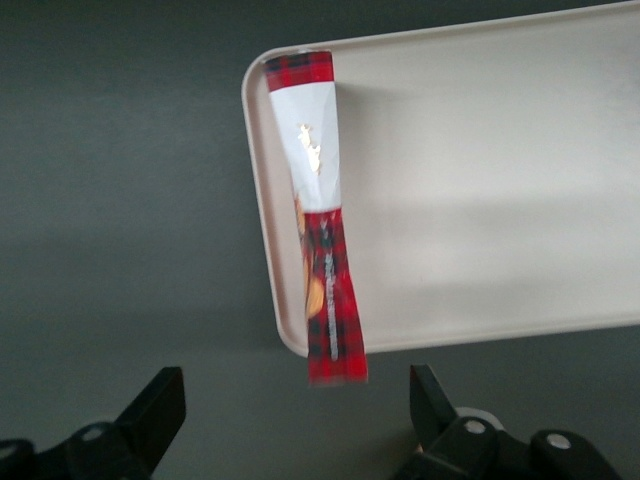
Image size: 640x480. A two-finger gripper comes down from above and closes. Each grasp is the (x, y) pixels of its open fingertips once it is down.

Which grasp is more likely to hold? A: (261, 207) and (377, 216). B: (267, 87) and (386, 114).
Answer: A

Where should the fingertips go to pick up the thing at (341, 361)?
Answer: [[284, 228], [358, 219]]

